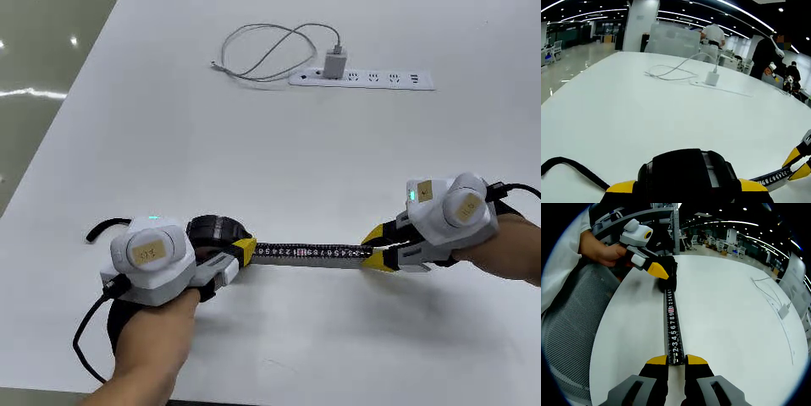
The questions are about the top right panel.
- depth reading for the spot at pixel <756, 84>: 85 cm.
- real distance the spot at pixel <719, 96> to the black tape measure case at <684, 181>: 39 cm.
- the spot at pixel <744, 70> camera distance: 462 cm.
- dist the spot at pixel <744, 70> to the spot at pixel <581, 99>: 540 cm.
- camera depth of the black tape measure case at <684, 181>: 7 cm.
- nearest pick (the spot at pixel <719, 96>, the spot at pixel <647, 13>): The spot at pixel <719, 96>.
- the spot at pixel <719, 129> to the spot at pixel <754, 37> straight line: 686 cm.
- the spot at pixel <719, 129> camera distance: 26 cm.
